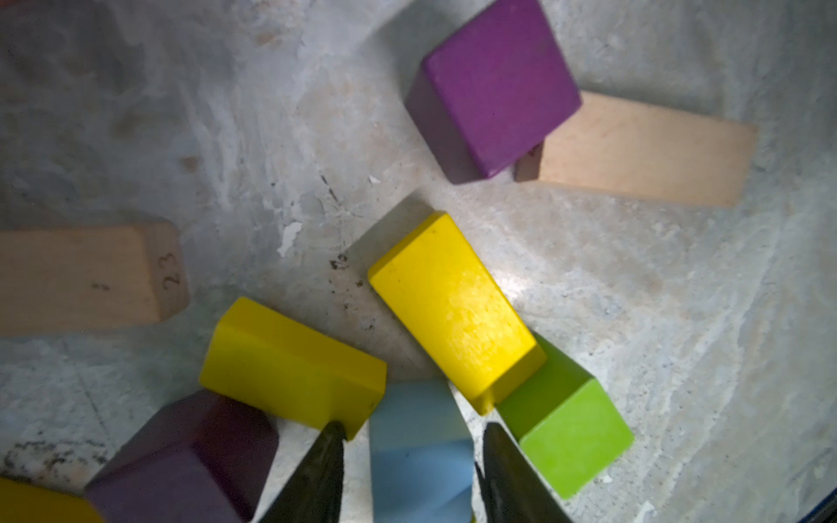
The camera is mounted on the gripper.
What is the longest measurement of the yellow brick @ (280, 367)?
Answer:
Around 2.0 in.
